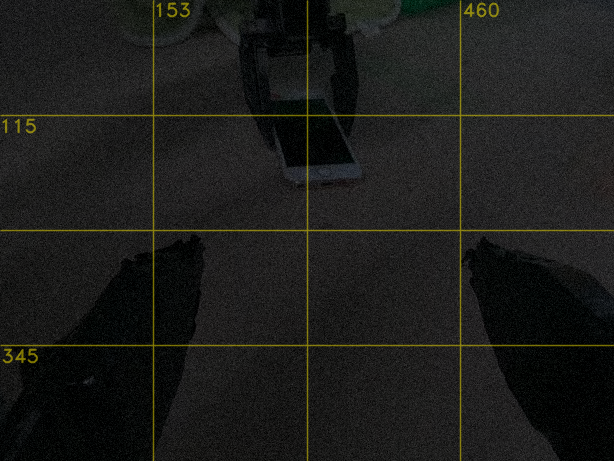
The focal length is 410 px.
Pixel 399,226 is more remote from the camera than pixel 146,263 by 16.6 centimetres.
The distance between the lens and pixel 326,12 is 28.3 centimetres.
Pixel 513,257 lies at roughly 8.4 centimetres from the camera.
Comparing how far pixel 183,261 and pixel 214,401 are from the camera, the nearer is pixel 183,261.
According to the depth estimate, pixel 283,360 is 19.2 centimetres from the camera.
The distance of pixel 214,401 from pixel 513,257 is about 14.3 centimetres.
